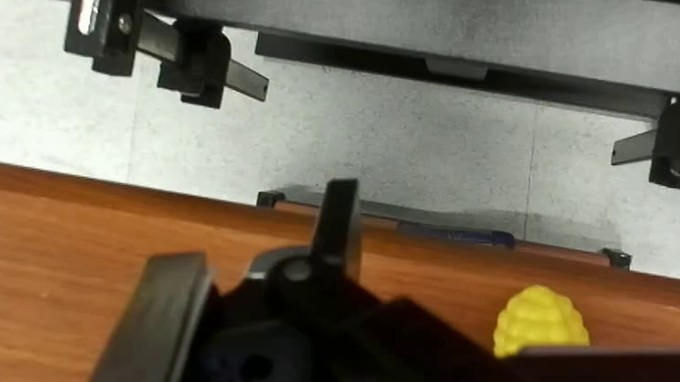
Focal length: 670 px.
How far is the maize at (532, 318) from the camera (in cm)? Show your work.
Physical size: about 2.8 cm
Endpoints: (496, 324), (579, 312)
Size in the image = sqrt((579 - 496)^2 + (324 - 312)^2) = 84 px
Depth = focal length * physical size / size in the image = 670 * 2.8 / 84 = 22.3 cm
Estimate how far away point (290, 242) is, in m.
0.246
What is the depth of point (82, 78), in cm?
103.7
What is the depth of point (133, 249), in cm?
24.8
